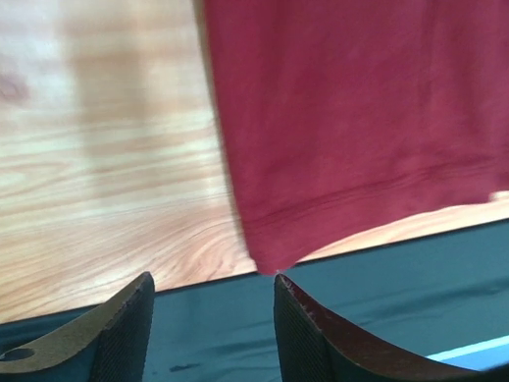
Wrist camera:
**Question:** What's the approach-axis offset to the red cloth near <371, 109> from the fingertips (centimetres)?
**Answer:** 7.5

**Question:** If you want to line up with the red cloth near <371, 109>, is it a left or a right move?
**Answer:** right

